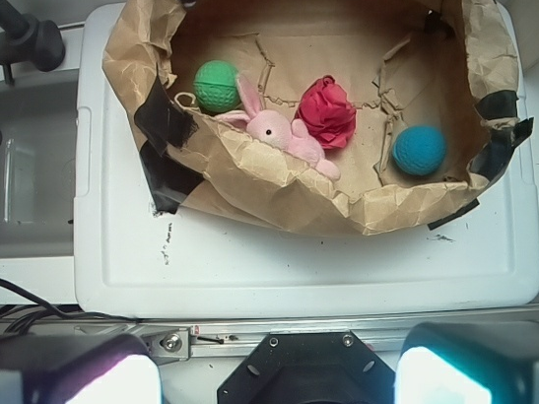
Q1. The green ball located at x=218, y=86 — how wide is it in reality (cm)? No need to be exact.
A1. Best guess: 4 cm.

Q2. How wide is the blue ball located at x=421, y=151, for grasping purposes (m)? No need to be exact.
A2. It's about 0.04 m across.

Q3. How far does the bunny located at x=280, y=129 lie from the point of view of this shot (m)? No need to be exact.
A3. 0.25 m, roughly.

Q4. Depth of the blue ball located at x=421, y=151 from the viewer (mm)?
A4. 255 mm or so.

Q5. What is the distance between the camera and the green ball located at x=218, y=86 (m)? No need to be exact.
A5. 0.26 m or so.

